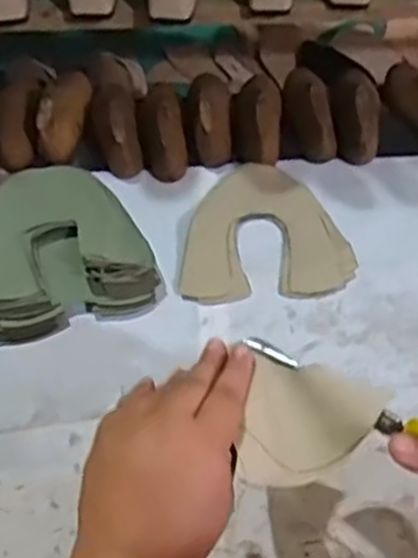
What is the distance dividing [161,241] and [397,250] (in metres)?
0.244

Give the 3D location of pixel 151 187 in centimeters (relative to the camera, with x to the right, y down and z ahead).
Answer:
(-6.3, -9.8, 82.6)

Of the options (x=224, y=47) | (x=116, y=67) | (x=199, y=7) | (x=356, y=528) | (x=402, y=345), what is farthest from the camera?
(x=224, y=47)

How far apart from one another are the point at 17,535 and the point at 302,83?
56.7 centimetres

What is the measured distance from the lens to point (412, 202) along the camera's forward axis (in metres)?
0.792

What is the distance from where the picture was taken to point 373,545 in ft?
1.869

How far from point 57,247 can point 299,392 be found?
402 millimetres

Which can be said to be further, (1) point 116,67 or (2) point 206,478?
(1) point 116,67

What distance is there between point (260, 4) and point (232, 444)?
1.837 ft

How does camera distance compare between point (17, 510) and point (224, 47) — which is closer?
point (17, 510)

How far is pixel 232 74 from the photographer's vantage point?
1.137 meters

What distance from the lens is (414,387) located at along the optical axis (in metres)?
0.657

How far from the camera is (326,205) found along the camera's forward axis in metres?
0.787

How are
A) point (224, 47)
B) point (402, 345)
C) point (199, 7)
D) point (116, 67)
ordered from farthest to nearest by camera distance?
point (224, 47)
point (116, 67)
point (199, 7)
point (402, 345)

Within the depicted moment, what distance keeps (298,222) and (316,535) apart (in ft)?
1.109

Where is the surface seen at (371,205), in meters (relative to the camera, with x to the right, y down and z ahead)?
(0.175, -0.077, 0.787)

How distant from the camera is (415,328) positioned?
69.0 cm

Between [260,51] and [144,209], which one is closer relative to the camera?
[144,209]

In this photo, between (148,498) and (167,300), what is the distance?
0.389 meters

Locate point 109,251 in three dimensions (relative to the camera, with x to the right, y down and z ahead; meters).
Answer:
(-0.098, -0.025, 0.732)

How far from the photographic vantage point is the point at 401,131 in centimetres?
84.4

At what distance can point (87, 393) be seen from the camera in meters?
0.676

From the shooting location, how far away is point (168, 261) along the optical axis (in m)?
0.756
